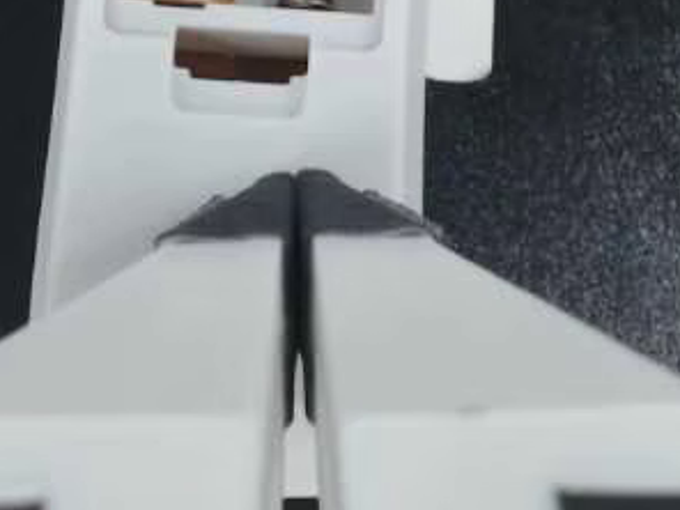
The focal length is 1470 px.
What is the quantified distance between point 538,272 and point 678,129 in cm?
2.7

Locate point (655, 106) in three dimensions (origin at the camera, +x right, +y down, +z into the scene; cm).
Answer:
(4.2, -2.0, 19.4)

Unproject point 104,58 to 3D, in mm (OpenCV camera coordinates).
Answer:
(-27, -23, 168)

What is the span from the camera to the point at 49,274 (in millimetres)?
162

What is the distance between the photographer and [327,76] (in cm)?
17.0

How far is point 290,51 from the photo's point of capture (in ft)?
0.568

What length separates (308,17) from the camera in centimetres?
17.0

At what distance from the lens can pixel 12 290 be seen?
0.627 ft

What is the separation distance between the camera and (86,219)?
0.164 meters

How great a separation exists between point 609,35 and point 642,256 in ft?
0.097

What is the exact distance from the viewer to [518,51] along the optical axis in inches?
7.64

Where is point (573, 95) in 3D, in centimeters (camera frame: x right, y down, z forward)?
(3.1, -2.1, 19.4)

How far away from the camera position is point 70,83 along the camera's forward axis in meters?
0.168

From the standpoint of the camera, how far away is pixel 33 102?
0.192 metres
